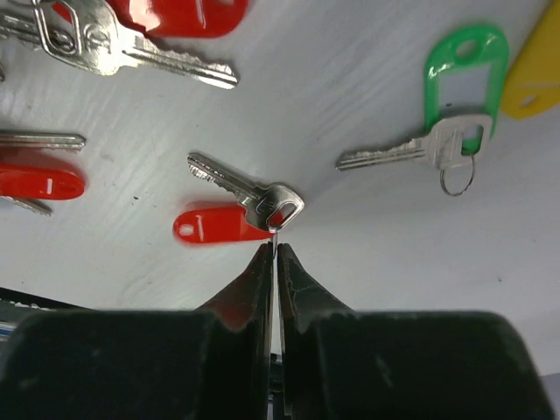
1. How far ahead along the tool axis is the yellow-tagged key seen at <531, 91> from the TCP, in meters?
Approximately 0.014 m.
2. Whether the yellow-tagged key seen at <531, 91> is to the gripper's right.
Yes.
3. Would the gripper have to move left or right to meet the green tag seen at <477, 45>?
Going by the photo, right.
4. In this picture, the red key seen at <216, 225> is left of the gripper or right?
From what I can see, left.
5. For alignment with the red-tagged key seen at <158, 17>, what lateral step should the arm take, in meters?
For the red-tagged key seen at <158, 17>: 0.029 m to the left.
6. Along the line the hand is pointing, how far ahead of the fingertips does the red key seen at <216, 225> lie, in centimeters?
Something like 0.9 cm.
